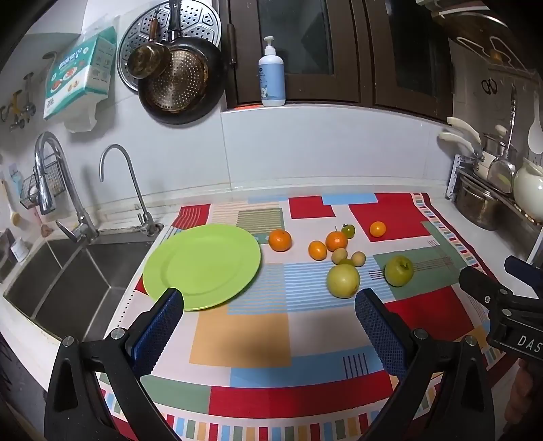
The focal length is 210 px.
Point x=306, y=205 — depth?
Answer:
509 millimetres
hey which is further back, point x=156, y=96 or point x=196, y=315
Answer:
Point x=156, y=96
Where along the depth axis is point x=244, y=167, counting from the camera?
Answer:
509 millimetres
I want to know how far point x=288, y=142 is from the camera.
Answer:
474 millimetres
